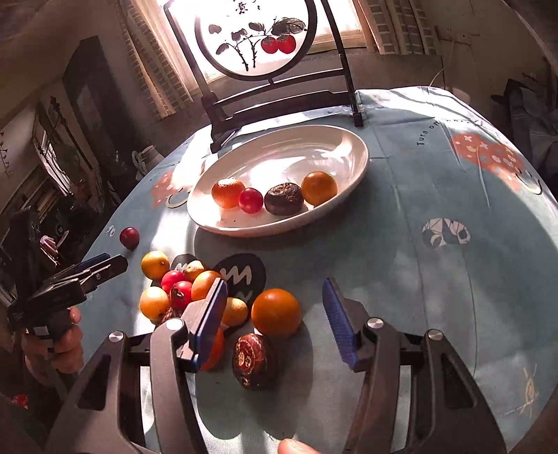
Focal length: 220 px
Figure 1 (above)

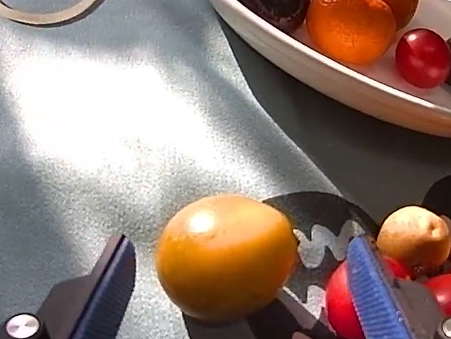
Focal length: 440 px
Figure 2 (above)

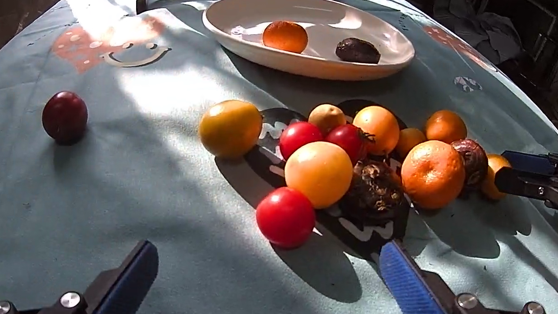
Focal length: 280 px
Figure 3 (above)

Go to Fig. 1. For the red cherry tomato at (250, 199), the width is 3.1 centimeters.
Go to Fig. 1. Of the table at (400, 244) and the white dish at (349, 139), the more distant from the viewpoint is the white dish.
